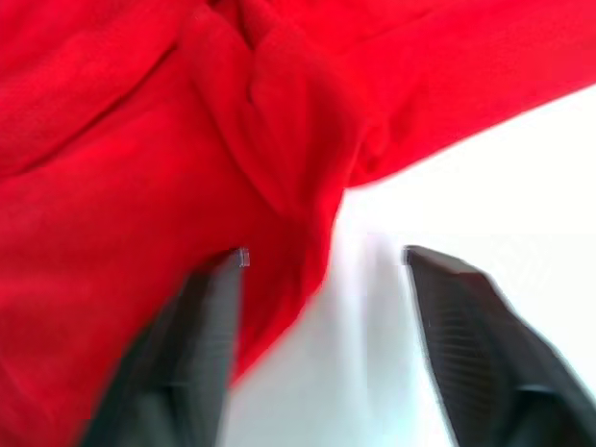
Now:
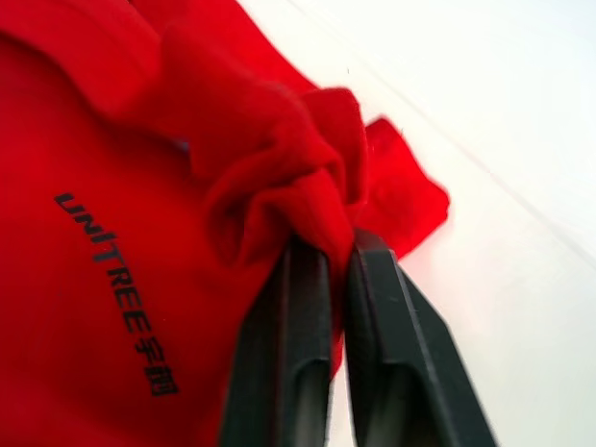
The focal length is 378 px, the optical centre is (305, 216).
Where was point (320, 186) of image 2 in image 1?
moved
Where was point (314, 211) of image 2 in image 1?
moved
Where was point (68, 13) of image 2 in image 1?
out of view
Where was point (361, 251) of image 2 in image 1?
on the gripper
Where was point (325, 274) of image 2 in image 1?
on the gripper
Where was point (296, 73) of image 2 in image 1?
out of view
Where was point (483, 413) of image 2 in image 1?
on the gripper
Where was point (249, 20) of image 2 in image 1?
out of view
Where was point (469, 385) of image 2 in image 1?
on the gripper
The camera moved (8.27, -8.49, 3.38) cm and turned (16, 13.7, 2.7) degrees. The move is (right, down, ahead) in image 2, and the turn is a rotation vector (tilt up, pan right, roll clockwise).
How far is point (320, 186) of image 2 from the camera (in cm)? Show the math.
Match in image 1: it moved, so can't triangulate
Estimated depth ≈ 7.1 cm
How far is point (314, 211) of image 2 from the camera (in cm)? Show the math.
Match in image 1: it moved, so can't triangulate
Estimated depth ≈ 6.9 cm
